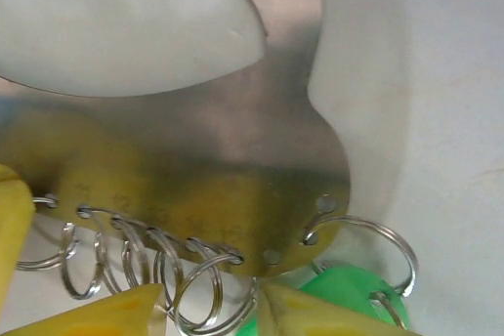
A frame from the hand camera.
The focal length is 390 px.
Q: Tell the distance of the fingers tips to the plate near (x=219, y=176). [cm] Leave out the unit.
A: 3.1
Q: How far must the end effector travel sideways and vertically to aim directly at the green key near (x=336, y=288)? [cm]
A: right 2.7 / up 1.1
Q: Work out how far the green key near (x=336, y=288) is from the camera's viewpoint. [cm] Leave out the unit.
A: 8.3
